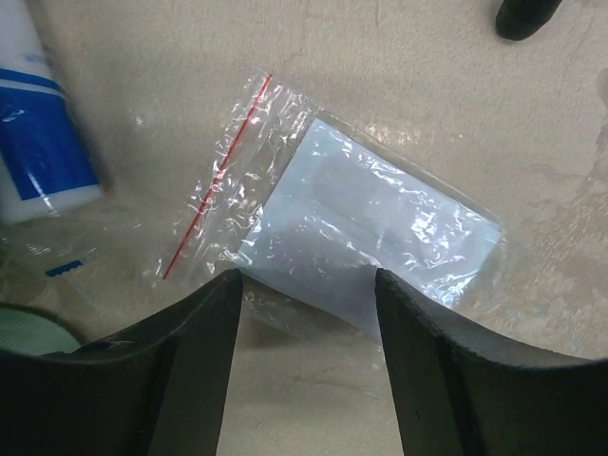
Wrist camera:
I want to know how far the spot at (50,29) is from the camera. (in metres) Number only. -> 0.129
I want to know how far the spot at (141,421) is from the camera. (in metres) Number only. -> 0.064
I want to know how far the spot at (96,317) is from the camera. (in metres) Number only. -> 0.151
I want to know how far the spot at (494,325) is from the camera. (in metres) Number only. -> 0.177
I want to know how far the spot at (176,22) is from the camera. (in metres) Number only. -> 0.134
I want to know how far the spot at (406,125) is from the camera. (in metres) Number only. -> 0.153
